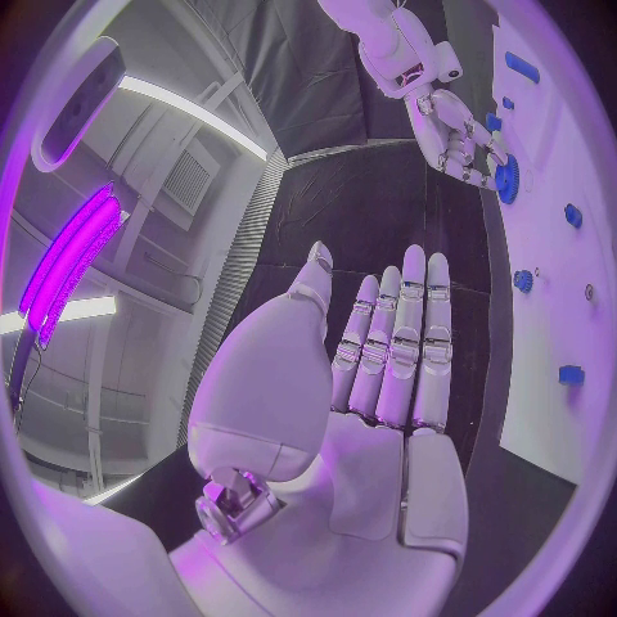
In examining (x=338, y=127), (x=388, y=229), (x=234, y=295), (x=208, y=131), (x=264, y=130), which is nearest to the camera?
(x=388, y=229)

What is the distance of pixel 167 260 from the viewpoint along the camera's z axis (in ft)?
5.50

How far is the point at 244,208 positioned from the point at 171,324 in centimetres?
135.5

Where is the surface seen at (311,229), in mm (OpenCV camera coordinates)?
(4, -400, 1026)

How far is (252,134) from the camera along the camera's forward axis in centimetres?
196.5

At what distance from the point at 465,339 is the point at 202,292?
2161mm

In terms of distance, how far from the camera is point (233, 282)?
4.560ft

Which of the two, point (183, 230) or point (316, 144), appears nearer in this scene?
point (316, 144)

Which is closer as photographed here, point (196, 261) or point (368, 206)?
point (368, 206)

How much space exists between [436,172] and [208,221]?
2.32 metres

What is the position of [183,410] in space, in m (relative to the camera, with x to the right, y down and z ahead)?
(-1.340, 0.842, 1.416)

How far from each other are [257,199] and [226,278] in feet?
2.20

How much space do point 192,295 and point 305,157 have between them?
1.65 m

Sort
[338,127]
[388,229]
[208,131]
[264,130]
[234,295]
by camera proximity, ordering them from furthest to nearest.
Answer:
1. [264,130]
2. [208,131]
3. [234,295]
4. [338,127]
5. [388,229]

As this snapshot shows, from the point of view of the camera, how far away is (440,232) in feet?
2.10

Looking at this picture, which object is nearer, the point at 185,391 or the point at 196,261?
the point at 185,391

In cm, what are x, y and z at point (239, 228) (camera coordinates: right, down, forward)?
(-70.2, -65.0, 155.7)

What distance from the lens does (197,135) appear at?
1.50m

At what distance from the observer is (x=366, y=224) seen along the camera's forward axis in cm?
84.6

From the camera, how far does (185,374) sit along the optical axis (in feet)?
4.90

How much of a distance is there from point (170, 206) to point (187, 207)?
22.2 centimetres

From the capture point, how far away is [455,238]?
594mm

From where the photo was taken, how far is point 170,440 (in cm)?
143.7
